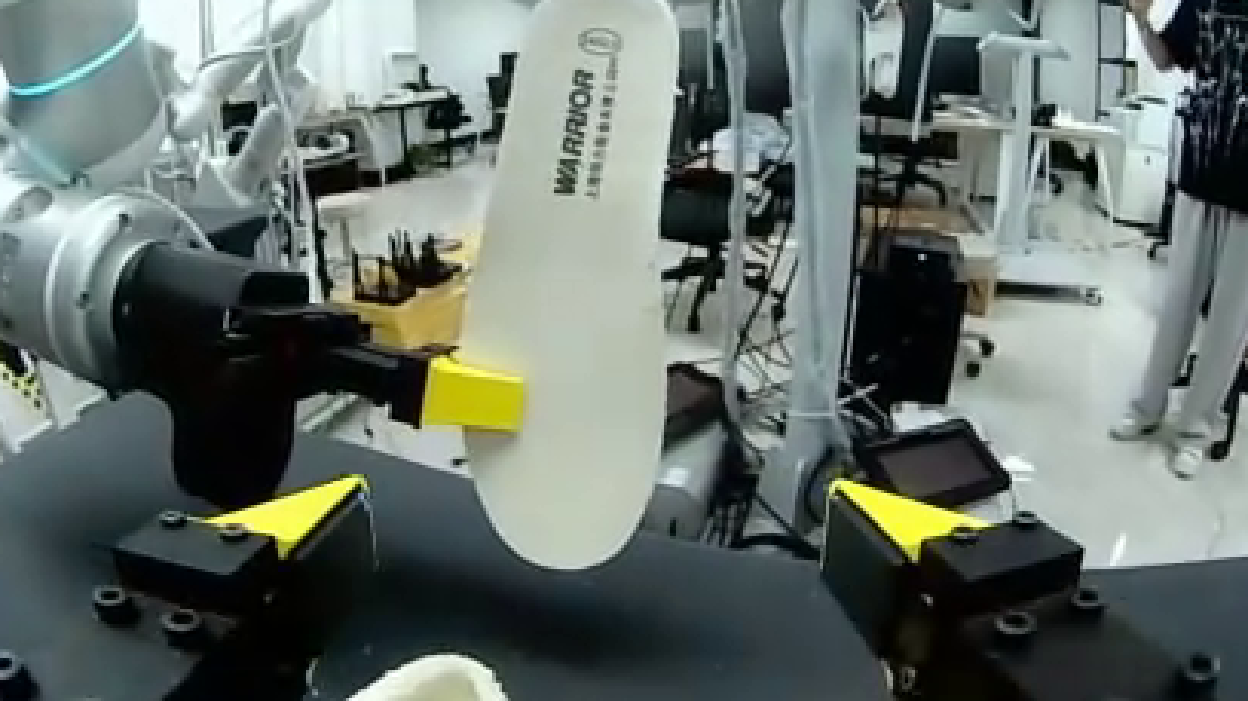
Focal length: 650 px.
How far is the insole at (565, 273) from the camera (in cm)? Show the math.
Actual size ≈ 7.3 cm
Opposite edges: (475, 270), (655, 277)
Size in pixels = √((655 − 475)² + (277 − 270)²) = 180 px
Distance = focal length × actual size / size in pixels = 650 × 7.3 / 180 = 26.4 cm
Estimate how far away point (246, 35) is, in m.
1.208
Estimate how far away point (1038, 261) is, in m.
3.142
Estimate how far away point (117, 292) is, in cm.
23.0
